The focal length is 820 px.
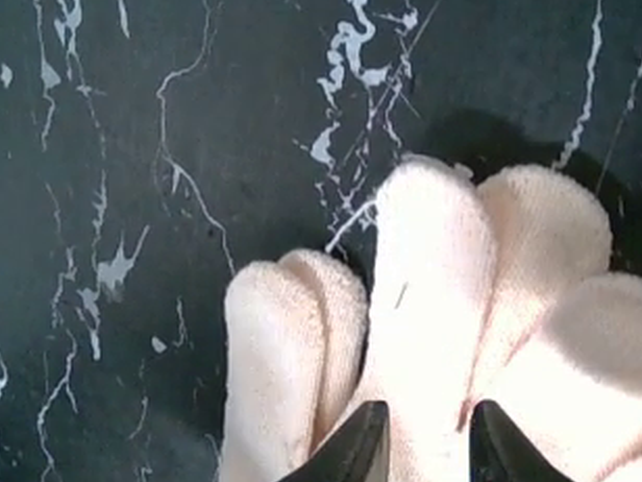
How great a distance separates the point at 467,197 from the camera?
0.16 m

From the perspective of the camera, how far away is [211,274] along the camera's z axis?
23.1 centimetres

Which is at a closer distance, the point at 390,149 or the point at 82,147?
the point at 390,149

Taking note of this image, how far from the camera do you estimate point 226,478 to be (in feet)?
0.77

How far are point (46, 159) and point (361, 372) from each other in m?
0.12

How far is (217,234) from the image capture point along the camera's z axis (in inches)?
8.84

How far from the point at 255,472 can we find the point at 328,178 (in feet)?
0.27

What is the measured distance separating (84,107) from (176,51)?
0.04 meters

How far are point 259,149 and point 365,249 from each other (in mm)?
37

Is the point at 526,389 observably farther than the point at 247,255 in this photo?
No

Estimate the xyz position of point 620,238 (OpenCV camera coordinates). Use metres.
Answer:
(0.057, -0.001, 0.151)

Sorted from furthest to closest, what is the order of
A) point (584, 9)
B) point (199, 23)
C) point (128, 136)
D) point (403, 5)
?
1. point (128, 136)
2. point (199, 23)
3. point (403, 5)
4. point (584, 9)

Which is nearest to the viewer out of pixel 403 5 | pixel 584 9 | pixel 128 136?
pixel 584 9

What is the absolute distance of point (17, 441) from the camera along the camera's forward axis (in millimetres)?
339

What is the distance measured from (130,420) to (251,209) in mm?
108

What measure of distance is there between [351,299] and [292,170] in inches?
1.34

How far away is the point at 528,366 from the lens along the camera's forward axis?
157 mm

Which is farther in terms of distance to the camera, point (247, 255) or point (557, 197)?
point (247, 255)

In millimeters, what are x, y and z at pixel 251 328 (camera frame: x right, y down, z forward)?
(-17, 22, 206)

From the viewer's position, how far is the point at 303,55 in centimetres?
18.8

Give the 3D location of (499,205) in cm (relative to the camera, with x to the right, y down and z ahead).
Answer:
(3.5, -0.7, 15.7)

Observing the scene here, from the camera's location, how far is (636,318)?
142 mm

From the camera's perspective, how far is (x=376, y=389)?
0.19 m
